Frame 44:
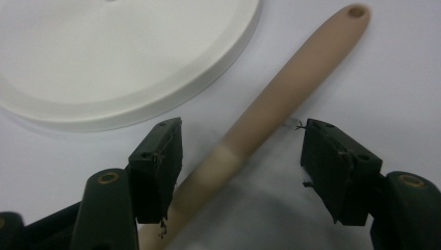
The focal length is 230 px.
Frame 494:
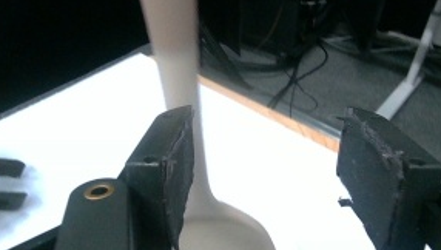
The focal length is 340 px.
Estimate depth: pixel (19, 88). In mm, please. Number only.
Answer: 1568
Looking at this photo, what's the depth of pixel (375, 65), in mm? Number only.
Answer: 1791
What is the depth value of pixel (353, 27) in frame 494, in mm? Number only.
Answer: 1963
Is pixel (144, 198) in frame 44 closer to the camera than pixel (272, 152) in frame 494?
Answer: Yep.
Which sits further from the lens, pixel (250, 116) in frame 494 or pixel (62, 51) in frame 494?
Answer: pixel (62, 51) in frame 494
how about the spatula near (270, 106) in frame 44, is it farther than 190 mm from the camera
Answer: Nope.
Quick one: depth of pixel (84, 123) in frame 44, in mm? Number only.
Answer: 124
